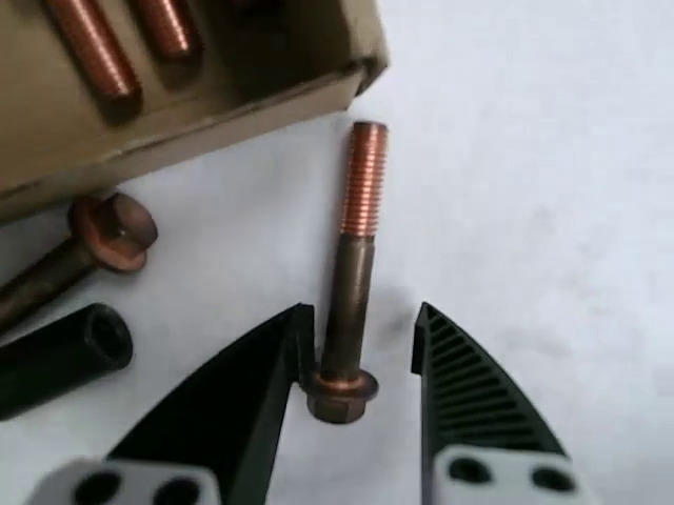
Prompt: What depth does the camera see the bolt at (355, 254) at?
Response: 137 millimetres.

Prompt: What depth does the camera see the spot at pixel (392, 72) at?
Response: 131 millimetres.

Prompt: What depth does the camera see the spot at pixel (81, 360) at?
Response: 127 millimetres.

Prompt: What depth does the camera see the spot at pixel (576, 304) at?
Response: 141 millimetres.

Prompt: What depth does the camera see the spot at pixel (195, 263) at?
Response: 139 millimetres.

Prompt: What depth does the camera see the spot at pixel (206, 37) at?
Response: 137 millimetres.

